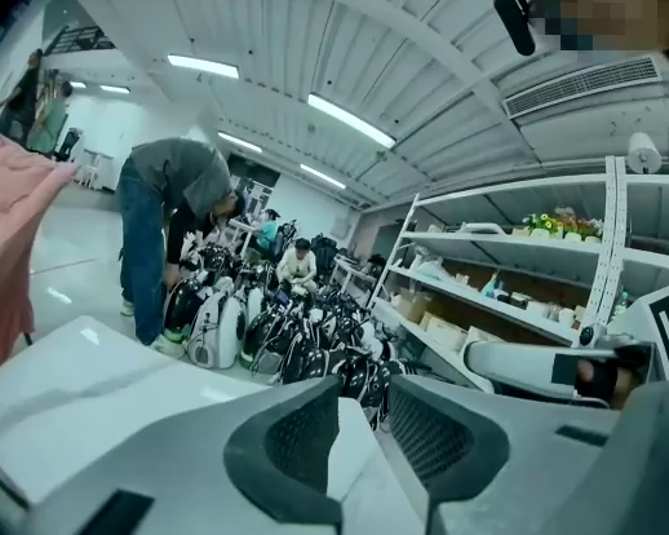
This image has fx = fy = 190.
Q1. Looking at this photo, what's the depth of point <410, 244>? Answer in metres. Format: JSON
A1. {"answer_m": 2.30}

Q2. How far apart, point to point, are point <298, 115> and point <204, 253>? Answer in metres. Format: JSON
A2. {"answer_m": 2.88}

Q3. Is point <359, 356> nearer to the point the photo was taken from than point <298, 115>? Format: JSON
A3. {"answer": true}

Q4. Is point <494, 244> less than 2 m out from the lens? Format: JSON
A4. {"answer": true}

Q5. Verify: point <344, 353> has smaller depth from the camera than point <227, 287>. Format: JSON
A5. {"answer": true}

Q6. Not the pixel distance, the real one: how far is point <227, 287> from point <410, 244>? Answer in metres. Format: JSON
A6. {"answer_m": 2.00}

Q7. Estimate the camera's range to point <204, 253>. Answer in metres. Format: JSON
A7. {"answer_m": 2.00}

